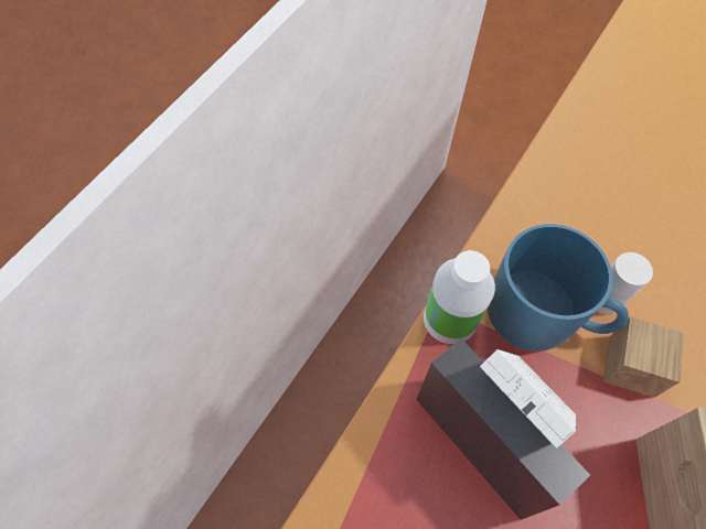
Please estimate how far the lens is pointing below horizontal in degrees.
62°
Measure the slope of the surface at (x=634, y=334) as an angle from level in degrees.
1°
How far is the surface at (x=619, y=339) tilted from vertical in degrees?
0°
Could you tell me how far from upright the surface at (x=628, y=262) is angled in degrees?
90°
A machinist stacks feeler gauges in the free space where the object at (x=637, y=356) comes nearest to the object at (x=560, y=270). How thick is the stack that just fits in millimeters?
4 millimetres
